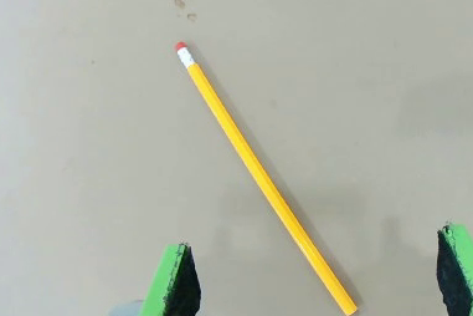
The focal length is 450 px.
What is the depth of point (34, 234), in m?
0.273
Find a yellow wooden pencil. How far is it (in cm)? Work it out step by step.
Location: (266, 179)
Edge pixels: (176, 46), (352, 314)
Size in pixels = sqrt((352 - 176)**2 + (314 - 46)**2) = 321 px
Real size ~ 18.5 cm
Depth = focal length * real size / size in pixels = 450 * 18.5 / 321 = 25.9 cm
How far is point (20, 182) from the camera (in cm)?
27.9
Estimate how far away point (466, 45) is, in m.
0.240
